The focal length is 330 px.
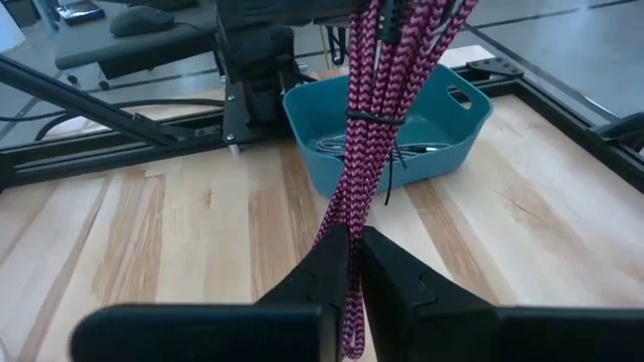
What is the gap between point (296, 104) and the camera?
15.24 inches

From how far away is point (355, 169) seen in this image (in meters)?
0.095

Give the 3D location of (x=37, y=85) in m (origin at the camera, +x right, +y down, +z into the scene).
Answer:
(-0.307, -0.106, 0.349)

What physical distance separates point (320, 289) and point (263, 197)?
1.033 ft

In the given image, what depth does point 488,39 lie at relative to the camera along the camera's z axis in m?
2.848

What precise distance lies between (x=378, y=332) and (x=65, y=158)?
512 mm

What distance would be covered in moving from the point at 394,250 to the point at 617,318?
0.168 feet

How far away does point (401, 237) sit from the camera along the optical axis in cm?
31.6

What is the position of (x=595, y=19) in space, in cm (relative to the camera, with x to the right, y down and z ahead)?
(243.7, -147.9, 290.6)

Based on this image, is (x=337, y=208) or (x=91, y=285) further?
(x=91, y=285)

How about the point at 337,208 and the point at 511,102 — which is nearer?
the point at 337,208

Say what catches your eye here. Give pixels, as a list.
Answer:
- tie (370, 119)

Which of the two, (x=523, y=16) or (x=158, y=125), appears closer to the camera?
(x=158, y=125)

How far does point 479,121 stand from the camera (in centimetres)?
32.1

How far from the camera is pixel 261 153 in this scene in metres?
0.430

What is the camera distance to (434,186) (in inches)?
14.20

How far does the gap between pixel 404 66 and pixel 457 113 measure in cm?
32.7

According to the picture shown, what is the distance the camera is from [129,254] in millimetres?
329
